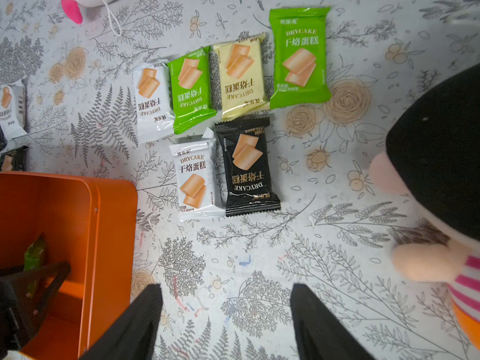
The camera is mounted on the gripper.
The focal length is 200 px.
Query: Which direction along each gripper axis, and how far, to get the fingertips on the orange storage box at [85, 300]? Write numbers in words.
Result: Left by fourteen centimetres; down by ten centimetres; forward by seven centimetres.
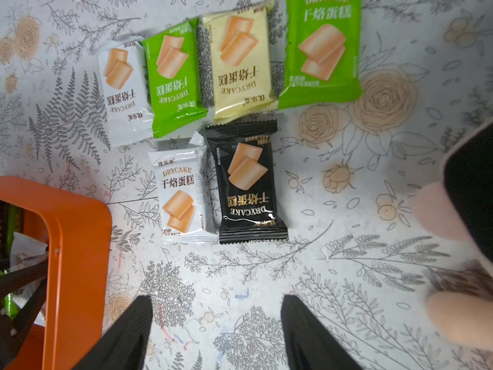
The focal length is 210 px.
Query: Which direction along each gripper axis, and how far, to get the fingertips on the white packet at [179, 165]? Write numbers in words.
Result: Left by three centimetres; up by two centimetres; forward by ten centimetres.
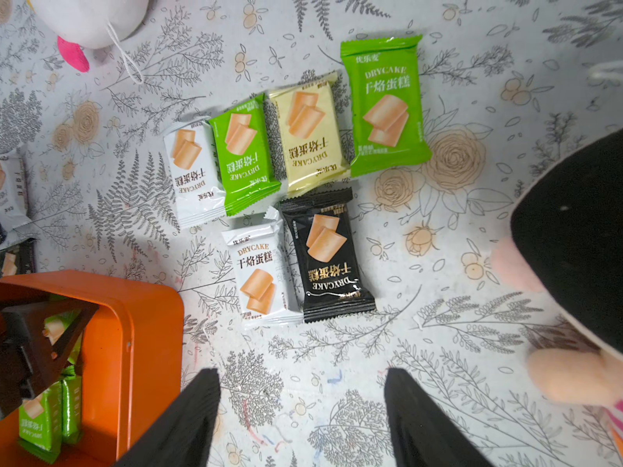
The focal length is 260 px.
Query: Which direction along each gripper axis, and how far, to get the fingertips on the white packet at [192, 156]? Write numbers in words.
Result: Left by ten centimetres; up by four centimetres; forward by sixteen centimetres.
